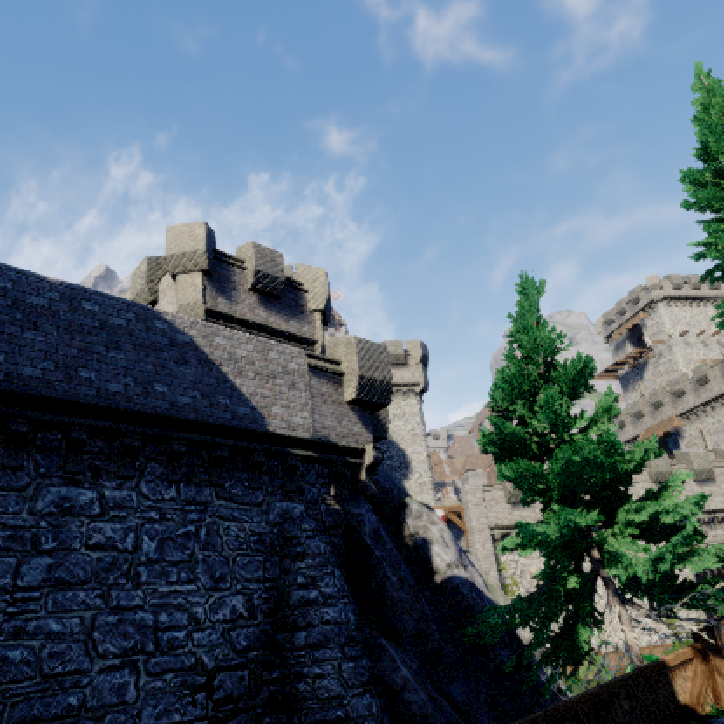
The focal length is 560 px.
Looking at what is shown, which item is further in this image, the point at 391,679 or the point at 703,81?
the point at 703,81

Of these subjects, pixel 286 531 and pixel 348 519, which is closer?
pixel 286 531

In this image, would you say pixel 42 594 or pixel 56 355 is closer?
pixel 42 594

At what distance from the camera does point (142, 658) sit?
9.54 meters

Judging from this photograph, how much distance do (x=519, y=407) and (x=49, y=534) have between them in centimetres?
1026

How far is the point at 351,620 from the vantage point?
38.7ft

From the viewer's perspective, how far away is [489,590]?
53.1ft

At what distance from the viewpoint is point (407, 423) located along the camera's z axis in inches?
1605

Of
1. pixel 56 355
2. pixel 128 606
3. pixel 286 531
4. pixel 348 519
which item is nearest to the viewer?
pixel 128 606

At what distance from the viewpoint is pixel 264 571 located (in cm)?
1198

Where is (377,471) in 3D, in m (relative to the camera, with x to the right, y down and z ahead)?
(0.48, 3.63, 17.90)

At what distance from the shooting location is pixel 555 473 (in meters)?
12.0

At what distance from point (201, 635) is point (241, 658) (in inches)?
40.9

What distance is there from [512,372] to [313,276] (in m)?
11.4

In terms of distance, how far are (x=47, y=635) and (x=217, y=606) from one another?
10.5 ft

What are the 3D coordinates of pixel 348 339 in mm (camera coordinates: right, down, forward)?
(-426, -566, 15829)

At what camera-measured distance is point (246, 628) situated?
1113cm

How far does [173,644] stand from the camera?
10.0 m

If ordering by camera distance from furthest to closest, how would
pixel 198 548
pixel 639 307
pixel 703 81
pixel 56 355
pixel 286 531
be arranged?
1. pixel 639 307
2. pixel 703 81
3. pixel 286 531
4. pixel 198 548
5. pixel 56 355

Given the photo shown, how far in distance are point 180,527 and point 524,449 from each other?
8068 mm

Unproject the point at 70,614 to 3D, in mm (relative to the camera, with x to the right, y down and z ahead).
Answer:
(-5100, 4420, 9084)

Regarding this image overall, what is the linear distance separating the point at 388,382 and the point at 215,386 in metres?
5.26

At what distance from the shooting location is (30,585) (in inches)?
349
